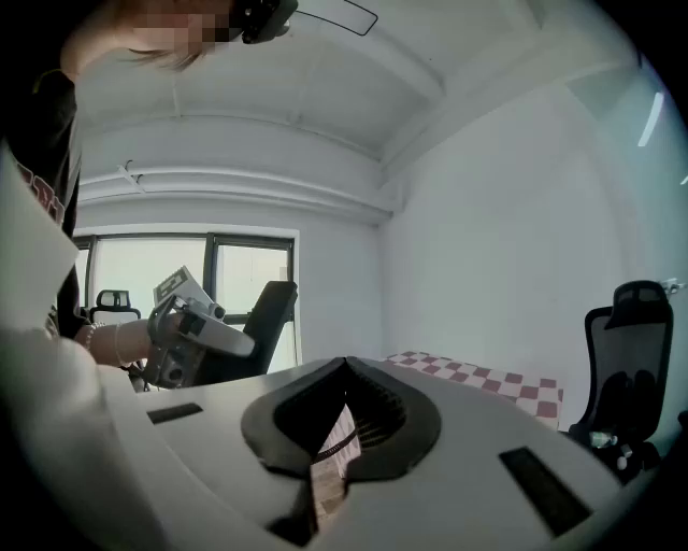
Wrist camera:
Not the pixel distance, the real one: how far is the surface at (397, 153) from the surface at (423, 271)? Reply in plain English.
Straight-line distance, the surface at (397, 153) to the surface at (423, 271): 5.6 feet.
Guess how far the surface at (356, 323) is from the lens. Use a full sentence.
From the lens, the surface at (356, 323) is about 6.1 feet away.
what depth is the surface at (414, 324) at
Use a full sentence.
In this image, the depth of the surface at (414, 324) is roughly 5.1 feet.
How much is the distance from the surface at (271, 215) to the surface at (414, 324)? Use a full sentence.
In the real scene, the surface at (271, 215) and the surface at (414, 324) are separated by 6.0 feet, point to point.
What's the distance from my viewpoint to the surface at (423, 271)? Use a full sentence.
The z-distance from the camera to the surface at (423, 271) is 4.9 feet.
